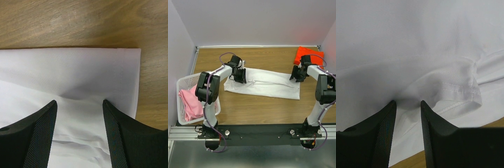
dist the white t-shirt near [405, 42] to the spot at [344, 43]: 0.050 m
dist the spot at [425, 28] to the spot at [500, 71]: 0.133 m
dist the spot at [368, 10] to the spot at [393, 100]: 0.084 m
